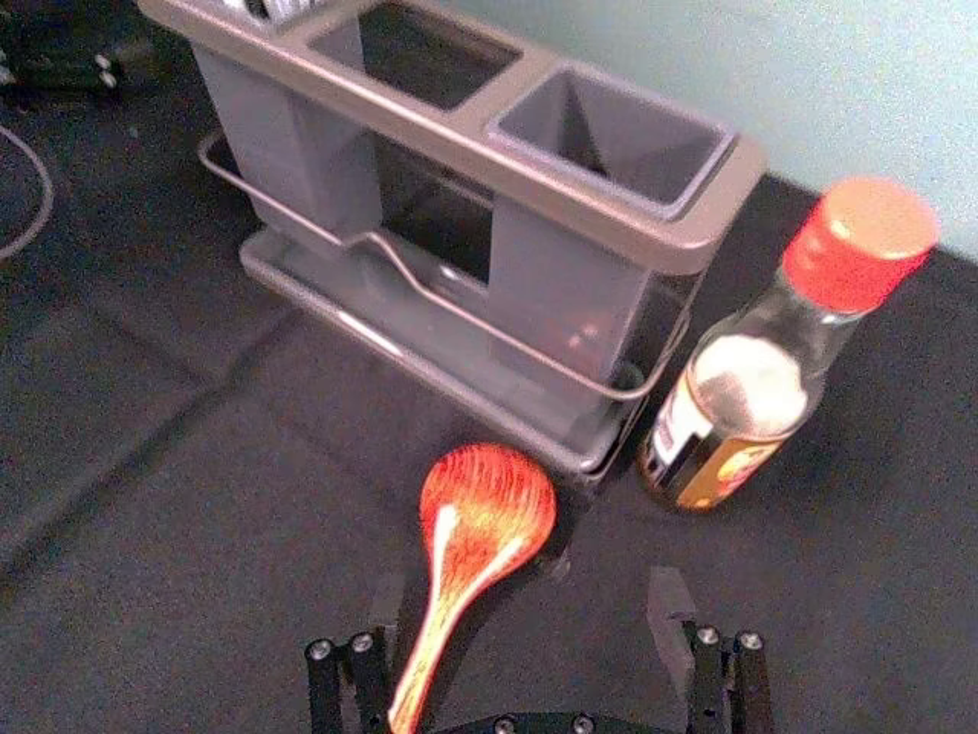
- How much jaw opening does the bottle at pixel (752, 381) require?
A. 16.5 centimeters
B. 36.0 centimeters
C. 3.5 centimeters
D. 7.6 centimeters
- C
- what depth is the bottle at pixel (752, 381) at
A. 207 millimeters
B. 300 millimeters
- A
